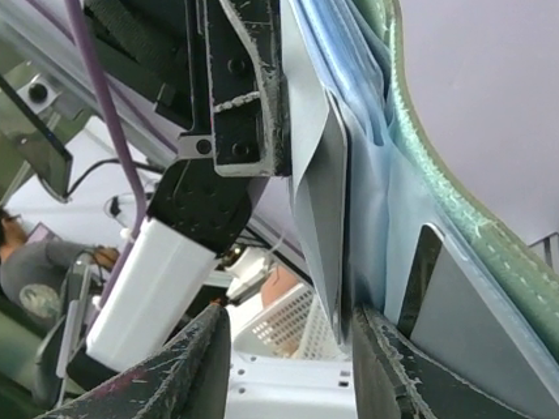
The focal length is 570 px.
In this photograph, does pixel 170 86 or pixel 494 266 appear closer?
pixel 494 266

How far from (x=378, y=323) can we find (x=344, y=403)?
0.345 meters

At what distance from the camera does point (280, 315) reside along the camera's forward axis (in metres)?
0.969

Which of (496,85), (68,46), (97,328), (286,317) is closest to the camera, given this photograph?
(97,328)

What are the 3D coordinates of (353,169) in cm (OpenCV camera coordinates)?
(1.5, -0.8, 11.3)

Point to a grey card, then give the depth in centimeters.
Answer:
(324, 201), 12.6 centimeters

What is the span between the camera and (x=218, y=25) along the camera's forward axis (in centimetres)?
20.0

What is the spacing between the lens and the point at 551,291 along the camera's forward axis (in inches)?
3.01

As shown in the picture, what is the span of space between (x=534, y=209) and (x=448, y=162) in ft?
0.397

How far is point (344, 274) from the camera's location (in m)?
0.132

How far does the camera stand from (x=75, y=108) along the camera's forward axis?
2.430 ft

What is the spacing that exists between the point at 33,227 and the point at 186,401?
3855 mm

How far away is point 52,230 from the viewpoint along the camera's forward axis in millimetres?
3641

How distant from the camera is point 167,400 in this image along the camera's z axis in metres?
0.084

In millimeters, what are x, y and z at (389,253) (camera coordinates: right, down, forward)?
(23, 9, 117)

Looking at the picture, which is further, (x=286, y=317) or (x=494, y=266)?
(x=286, y=317)

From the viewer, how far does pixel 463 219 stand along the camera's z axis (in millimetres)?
90

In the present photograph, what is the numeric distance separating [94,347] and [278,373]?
151 mm
